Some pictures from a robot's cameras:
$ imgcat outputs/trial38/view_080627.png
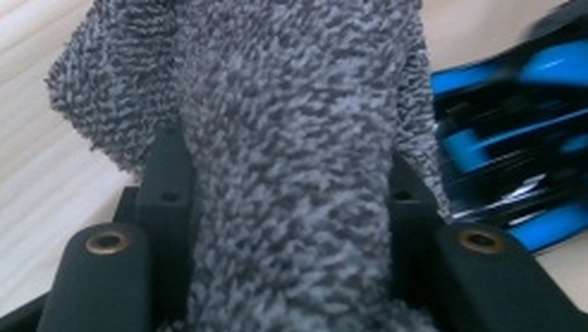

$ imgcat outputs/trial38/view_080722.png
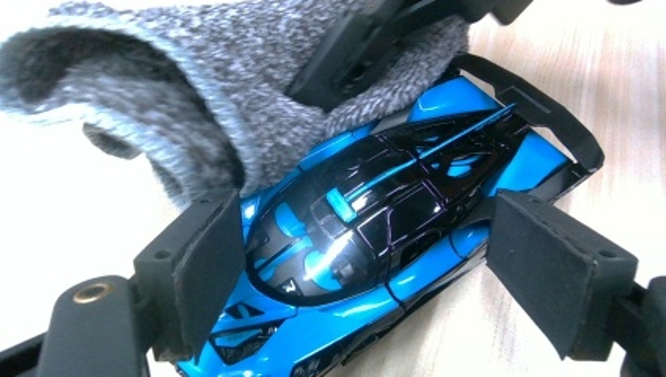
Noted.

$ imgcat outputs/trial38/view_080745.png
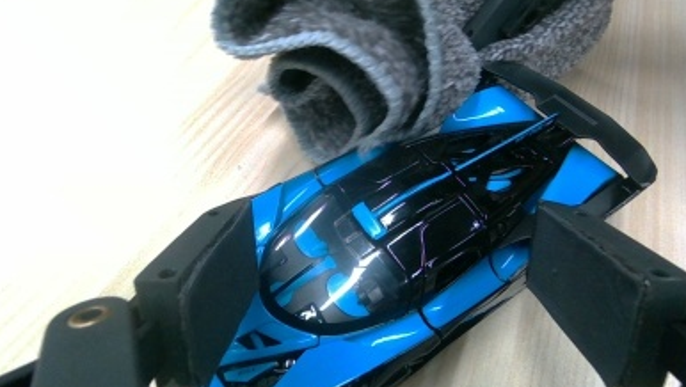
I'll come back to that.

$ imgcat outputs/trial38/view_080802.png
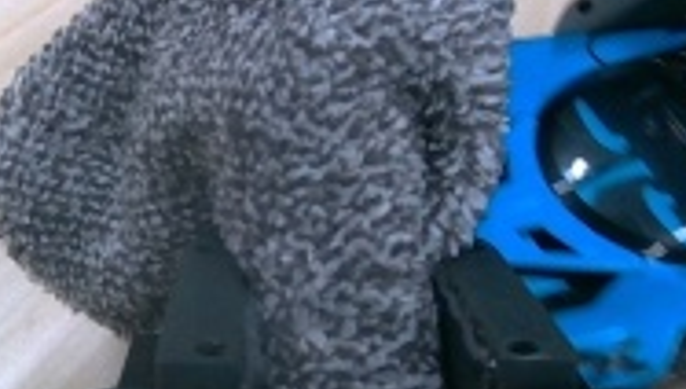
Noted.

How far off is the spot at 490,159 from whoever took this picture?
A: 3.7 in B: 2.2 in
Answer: A
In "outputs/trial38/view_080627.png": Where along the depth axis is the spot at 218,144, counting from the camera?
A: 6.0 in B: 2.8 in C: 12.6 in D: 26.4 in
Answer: B
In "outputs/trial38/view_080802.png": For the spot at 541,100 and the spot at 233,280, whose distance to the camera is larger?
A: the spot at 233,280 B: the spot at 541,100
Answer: B
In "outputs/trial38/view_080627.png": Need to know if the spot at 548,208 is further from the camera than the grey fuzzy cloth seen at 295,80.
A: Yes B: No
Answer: A
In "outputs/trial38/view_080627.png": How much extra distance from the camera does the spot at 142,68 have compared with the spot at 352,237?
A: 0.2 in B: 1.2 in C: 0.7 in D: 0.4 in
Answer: B
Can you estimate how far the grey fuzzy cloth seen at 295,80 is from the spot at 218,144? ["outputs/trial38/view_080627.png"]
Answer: 0.5 in
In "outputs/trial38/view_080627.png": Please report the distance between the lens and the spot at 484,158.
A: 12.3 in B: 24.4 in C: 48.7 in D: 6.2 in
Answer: D
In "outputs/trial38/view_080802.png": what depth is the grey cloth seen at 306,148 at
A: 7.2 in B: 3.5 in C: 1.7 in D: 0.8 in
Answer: B
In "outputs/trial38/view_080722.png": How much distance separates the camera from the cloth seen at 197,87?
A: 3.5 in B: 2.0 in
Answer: A
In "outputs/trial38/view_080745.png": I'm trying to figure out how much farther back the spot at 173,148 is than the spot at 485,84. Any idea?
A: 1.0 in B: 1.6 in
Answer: A
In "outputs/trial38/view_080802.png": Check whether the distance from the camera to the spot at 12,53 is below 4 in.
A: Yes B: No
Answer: B
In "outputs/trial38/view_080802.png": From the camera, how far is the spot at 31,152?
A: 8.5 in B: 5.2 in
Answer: B
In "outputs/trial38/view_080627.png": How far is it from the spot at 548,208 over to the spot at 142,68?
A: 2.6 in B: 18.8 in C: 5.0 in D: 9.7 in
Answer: C
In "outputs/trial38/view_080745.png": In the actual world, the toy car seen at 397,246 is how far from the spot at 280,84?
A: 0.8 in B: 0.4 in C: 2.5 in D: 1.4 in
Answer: C
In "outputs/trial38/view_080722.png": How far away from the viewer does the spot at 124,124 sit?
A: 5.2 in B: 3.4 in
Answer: B
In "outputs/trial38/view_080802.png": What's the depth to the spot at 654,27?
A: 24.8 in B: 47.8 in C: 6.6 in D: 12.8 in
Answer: C
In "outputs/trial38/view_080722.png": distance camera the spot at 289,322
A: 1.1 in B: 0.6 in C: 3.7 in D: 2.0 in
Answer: C
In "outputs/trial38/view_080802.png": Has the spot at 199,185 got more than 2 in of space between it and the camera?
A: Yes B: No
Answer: A
